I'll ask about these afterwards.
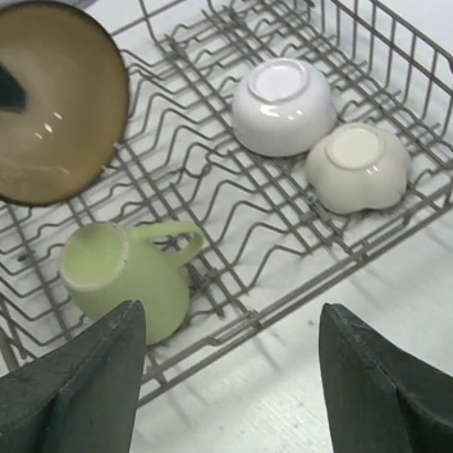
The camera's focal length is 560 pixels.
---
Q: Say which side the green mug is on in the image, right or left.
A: left
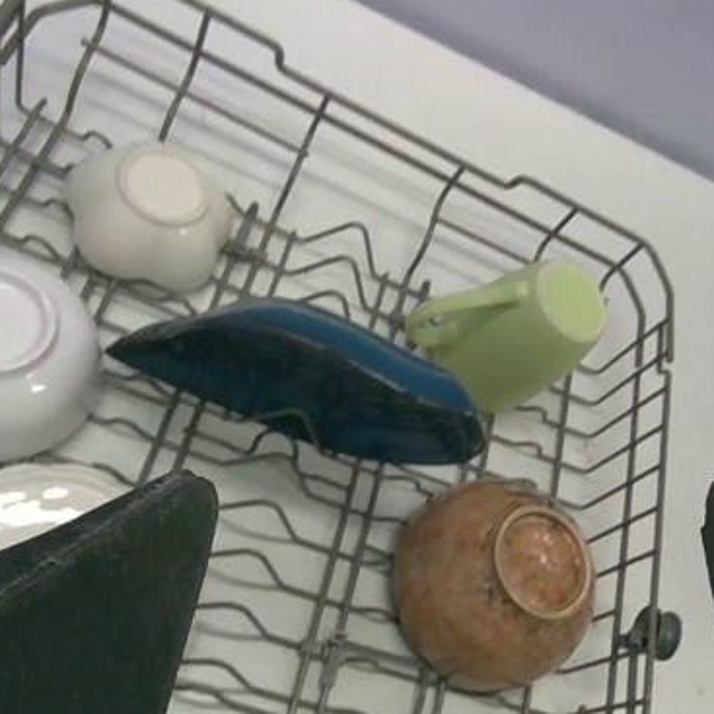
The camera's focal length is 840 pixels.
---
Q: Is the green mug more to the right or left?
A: right
